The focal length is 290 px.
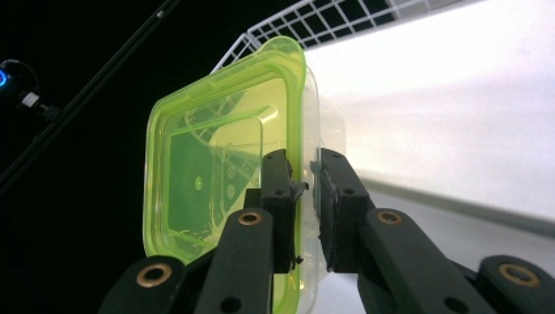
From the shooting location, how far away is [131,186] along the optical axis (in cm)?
110.0

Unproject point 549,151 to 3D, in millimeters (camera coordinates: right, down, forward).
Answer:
(107, -2, 111)

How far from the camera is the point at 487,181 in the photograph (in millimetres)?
117

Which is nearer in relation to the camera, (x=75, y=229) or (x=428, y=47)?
(x=428, y=47)

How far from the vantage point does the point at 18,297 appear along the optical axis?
964mm

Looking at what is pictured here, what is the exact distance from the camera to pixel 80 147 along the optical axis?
98.7 centimetres

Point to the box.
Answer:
(216, 177)

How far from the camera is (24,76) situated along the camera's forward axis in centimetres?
89.9

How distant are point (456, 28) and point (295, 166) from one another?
16.3 centimetres

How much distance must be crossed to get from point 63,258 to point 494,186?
4.234 feet

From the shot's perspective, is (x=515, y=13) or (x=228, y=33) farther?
(x=228, y=33)

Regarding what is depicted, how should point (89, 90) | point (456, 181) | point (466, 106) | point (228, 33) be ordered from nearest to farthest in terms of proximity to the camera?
point (456, 181), point (466, 106), point (89, 90), point (228, 33)

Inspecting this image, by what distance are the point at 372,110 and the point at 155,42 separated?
3.540 feet

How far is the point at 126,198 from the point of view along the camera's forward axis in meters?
1.10

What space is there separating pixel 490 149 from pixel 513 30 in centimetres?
8.1

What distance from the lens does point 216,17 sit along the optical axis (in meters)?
1.16

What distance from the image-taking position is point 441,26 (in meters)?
0.20

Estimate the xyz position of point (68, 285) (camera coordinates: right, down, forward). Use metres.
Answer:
(-0.764, 0.475, 1.036)
